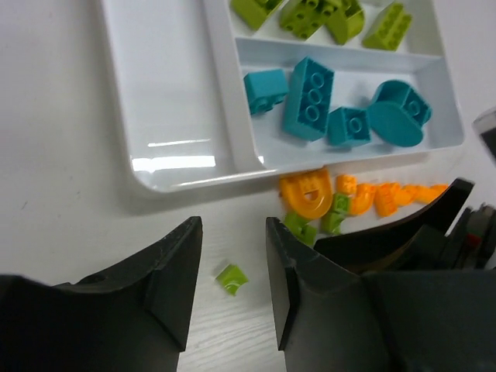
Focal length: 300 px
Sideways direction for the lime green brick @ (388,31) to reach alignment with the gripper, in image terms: left.
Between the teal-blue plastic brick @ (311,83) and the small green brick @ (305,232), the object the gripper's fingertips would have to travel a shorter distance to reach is the small green brick.
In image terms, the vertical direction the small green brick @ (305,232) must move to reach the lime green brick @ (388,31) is up.
